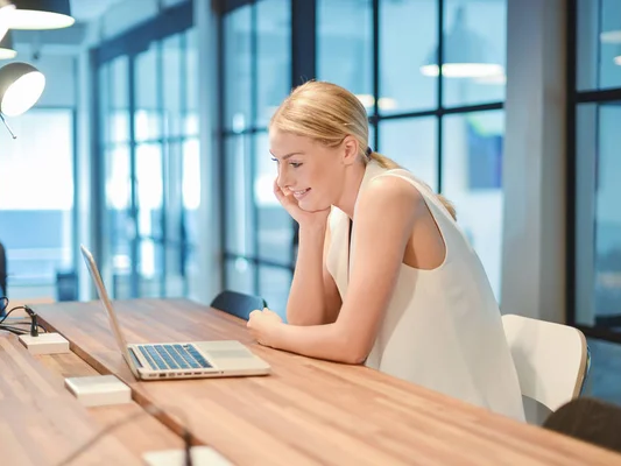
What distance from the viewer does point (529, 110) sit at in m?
3.33

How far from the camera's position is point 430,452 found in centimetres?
133

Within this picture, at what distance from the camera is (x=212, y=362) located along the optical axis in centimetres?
194

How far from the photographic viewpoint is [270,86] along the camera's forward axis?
5.98 meters

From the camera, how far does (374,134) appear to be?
4.60 meters

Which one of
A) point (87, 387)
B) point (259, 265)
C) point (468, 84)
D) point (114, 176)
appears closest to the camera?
point (87, 387)

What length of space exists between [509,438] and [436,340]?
640 millimetres

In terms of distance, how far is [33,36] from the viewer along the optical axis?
31.1ft

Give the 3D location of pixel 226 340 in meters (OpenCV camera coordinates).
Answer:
(-0.20, 0.26, 2.24)

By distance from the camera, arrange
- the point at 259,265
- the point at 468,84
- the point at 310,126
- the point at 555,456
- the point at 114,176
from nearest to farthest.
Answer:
the point at 555,456 < the point at 310,126 < the point at 468,84 < the point at 259,265 < the point at 114,176

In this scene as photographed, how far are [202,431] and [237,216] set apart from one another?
5.15 meters

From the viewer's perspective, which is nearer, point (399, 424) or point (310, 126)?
point (399, 424)

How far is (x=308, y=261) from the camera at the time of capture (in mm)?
2336

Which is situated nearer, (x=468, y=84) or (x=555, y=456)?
(x=555, y=456)

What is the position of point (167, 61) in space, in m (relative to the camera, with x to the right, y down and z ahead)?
(-1.24, -1.49, 8.05)

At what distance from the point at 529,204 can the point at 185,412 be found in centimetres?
209

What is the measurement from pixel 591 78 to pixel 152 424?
2332 mm

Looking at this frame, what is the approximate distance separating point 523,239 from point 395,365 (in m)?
1.49

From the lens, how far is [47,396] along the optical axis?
175 cm

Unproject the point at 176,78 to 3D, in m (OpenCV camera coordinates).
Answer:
(-1.13, -1.31, 7.87)

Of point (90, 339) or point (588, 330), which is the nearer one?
point (90, 339)

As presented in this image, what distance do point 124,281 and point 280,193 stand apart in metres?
7.30

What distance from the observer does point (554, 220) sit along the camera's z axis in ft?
11.0
